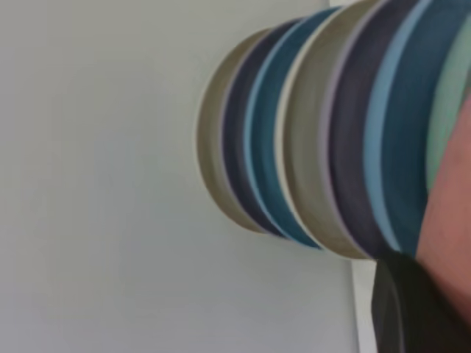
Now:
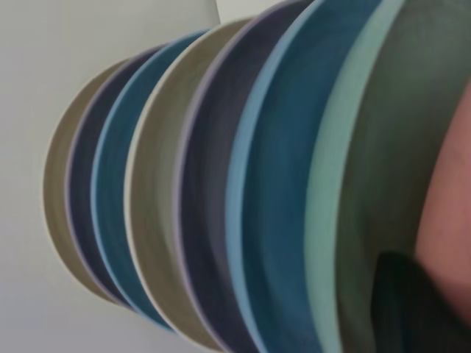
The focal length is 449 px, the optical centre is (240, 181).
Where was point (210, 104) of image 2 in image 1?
[355, 54]
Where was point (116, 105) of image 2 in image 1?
[268, 62]
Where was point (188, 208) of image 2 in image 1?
[333, 127]
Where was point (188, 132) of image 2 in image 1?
[338, 74]
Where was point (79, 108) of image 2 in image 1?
[229, 68]
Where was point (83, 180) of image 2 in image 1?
[235, 119]
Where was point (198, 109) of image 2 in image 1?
[346, 58]
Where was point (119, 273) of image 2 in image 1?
[260, 186]
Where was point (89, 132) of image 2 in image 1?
[241, 83]
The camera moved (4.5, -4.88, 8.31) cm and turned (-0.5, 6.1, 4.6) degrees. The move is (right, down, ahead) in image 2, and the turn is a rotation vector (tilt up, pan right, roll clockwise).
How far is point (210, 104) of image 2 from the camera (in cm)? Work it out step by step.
In image 1: (355, 54)
Lens distortion: small
Corrected for the turn = (355, 54) rotated by (0.5, -6.1, -4.6) degrees = (295, 46)
Shift in x = 295 - 210 = 85 px
Pixels from centre = 295 - 240 = 55 px
Depth = (focal length * move right - pixels from centre * move ahead) / shift = (449 * 4.5 - 55 * 8.31) / 85 = (2020.5 - 457.05) / 85 = 1563.45 / 85 = 18.4 cm
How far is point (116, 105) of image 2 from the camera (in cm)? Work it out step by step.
In image 1: (268, 62)
Lens distortion: small
Corrected for the turn = (268, 62) rotated by (0.5, -6.1, -4.6) degrees = (210, 58)
Shift in x = 210 - 116 = 94 px
Pixels from centre = 210 - 240 = -30 px
Depth = (focal length * move right - pixels from centre * move ahead) / shift = (449 * 4.5 - (-30) * 8.31) / 94 = (2020.5 - (-249.3)) / 94 = 2269.8 / 94 = 24.1 cm
